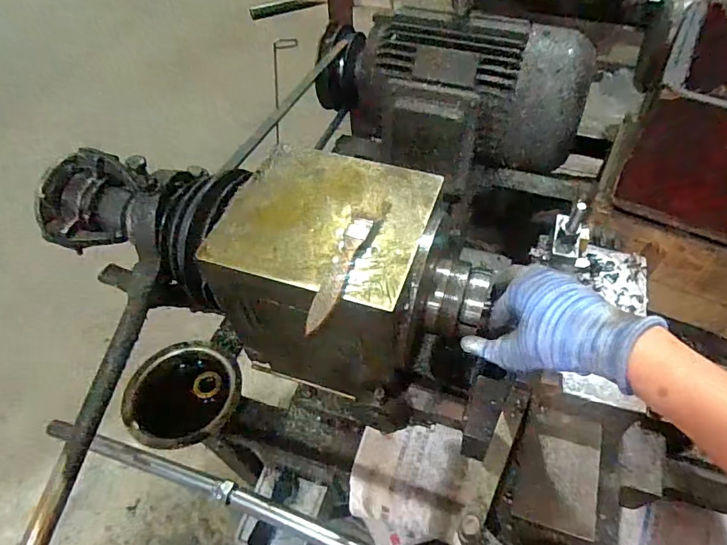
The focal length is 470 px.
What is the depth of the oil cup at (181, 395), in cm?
59.1
